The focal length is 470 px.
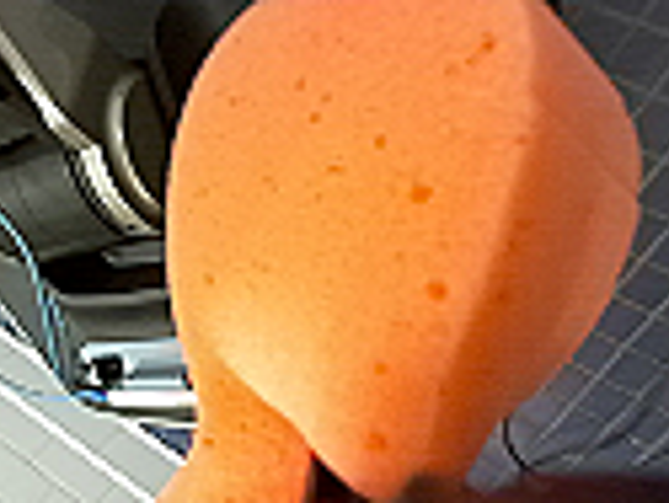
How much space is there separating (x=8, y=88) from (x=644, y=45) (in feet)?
1.914

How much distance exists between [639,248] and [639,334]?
114 mm

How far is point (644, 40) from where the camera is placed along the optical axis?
20.46 inches

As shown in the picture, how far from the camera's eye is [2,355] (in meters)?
0.992

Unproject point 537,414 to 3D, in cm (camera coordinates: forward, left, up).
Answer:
(70.6, -28.8, -23.4)

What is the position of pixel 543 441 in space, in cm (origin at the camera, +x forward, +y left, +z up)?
(71.9, -30.1, -27.7)

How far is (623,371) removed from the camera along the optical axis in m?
0.651

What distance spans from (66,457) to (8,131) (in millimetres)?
903

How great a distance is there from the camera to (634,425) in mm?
675

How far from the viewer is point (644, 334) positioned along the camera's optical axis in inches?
24.67

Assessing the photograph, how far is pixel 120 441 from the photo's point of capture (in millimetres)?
966

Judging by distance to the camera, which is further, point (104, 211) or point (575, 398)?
point (575, 398)

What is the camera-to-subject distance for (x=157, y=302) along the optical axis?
0.398 m

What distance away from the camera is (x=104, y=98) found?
28.2 cm

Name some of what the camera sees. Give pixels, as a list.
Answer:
- orange-red soft sponge (404, 227)

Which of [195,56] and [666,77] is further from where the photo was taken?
[666,77]

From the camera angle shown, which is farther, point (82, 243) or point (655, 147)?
point (655, 147)

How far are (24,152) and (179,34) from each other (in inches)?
5.26
